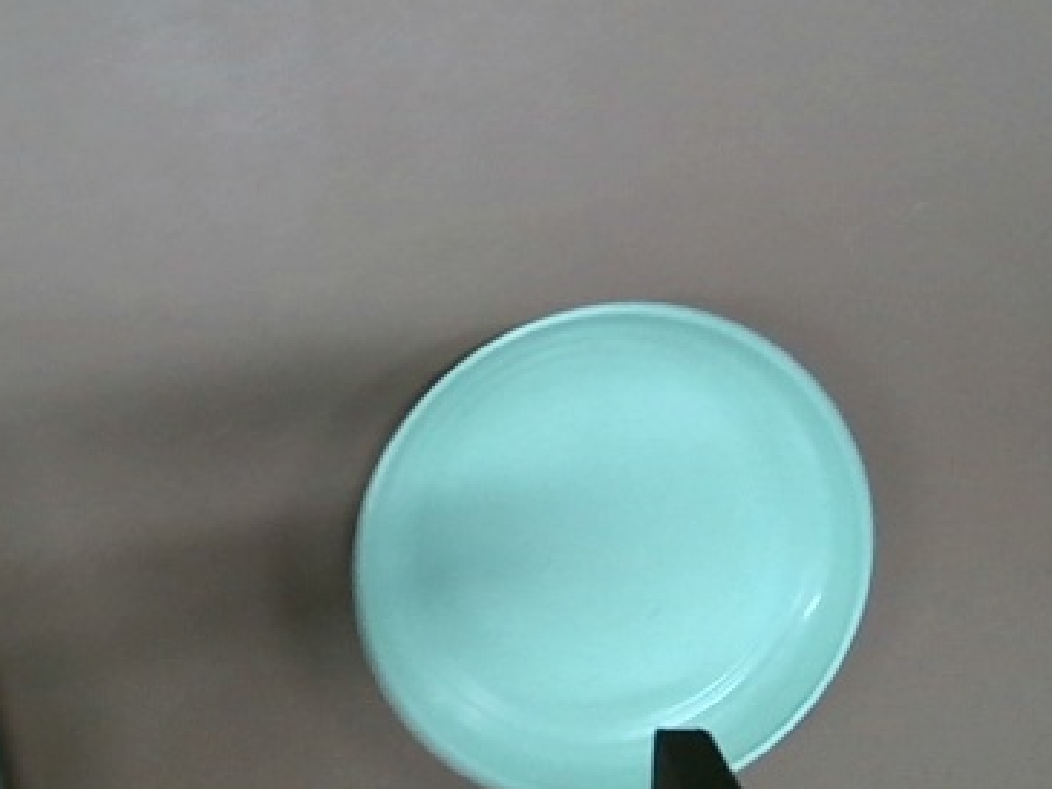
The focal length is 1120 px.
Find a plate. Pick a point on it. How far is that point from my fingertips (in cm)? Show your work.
Where the fingertips would meet: at (328, 751), depth ≈ 16.4 cm
Plate: at (615, 525), depth ≈ 43.9 cm
Ahead = object depth - fingertip depth = 43.9 - 16.4 = 27.5 cm
Right of the fingertips ≈ 9.6 cm
Down from the fingertips ≈ 1.5 cm
Total distance = √(ahead² + right² + down²) = √(27.5² + 9.6² + 1.5²) = 29.2 cm
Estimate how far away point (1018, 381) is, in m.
0.450
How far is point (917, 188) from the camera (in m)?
0.436
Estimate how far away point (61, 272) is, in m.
0.416
